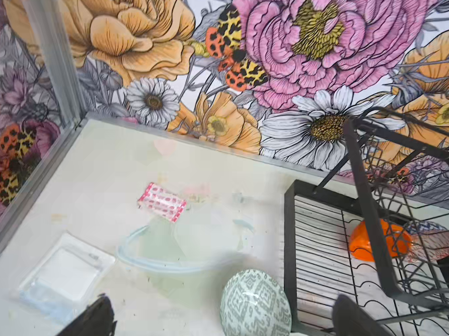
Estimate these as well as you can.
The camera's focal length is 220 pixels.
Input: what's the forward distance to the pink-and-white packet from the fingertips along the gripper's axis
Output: roughly 0.345m
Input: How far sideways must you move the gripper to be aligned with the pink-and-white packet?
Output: 0.129m left
